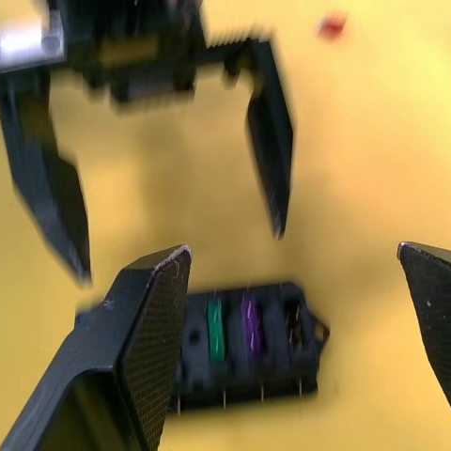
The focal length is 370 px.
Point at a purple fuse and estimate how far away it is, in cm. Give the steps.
Location: (251, 324)
Endpoints: (248, 293), (255, 358)
Size in the image = √((255 − 248)² + (358 − 293)²) = 65 px
Actual size ≈ 2.7 cm
Depth = focal length × actual size ÷ size in the image = 370 × 2.7 ÷ 65 = 15.4 cm
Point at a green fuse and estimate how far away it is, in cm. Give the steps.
Location: (213, 310)
Endpoints: (214, 300), (218, 362)
Size in the image = √((218 − 214)² + (362 − 300)²) = 62 px
Actual size ≈ 2.4 cm
Depth = focal length × actual size ÷ size in the image = 370 × 2.4 ÷ 62 = 14.3 cm
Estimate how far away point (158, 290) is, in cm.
7.4
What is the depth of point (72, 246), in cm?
13.0
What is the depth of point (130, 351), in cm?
6.0
